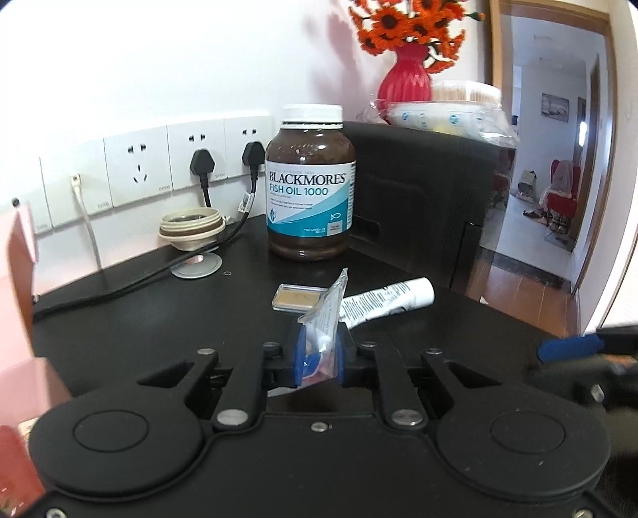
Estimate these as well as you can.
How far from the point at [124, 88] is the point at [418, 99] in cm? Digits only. 44
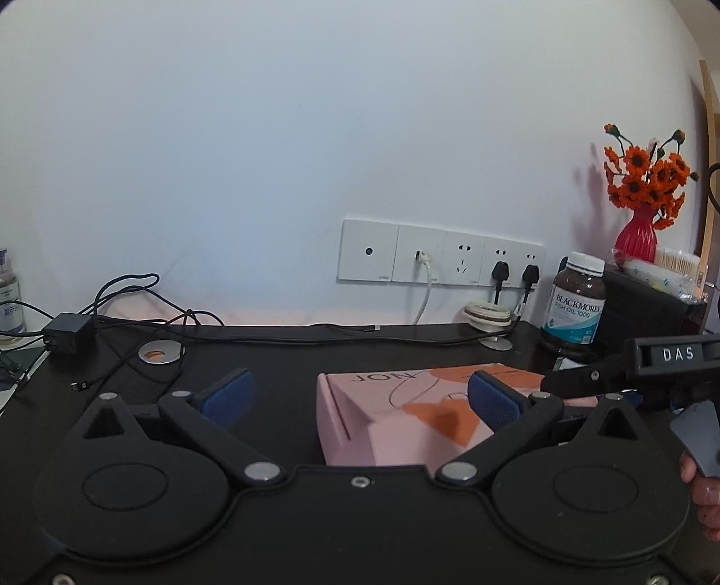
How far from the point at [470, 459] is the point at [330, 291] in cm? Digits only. 45
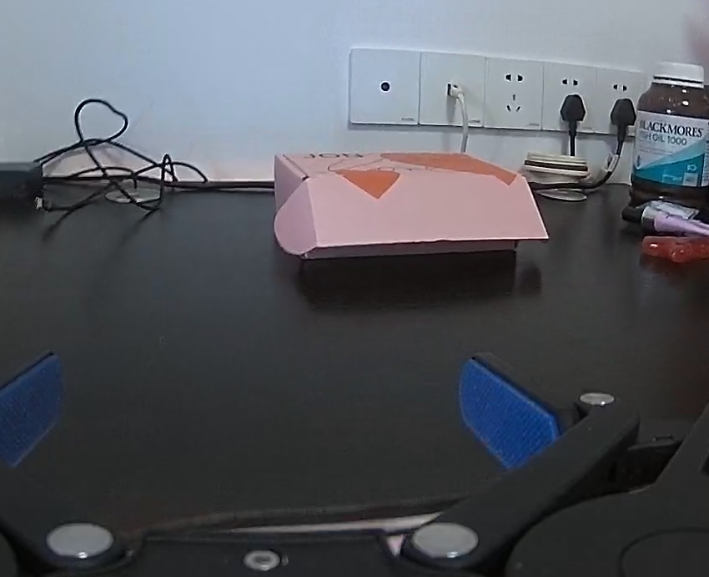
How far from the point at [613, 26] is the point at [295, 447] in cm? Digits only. 77
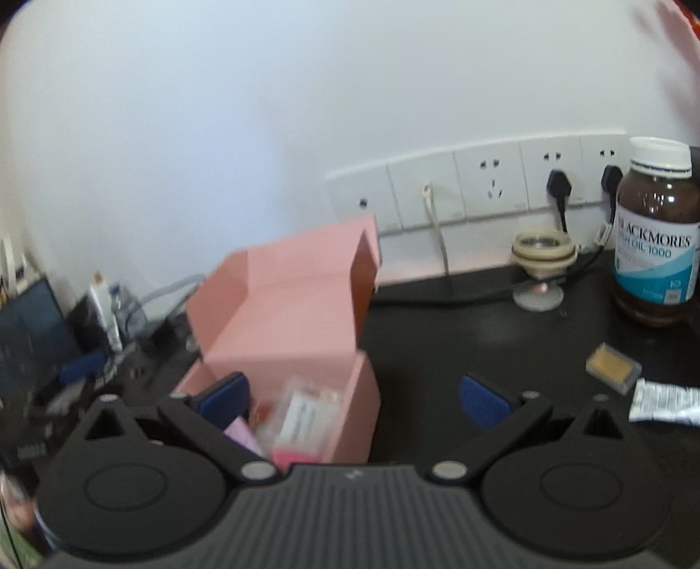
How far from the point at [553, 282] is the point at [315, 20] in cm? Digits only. 43
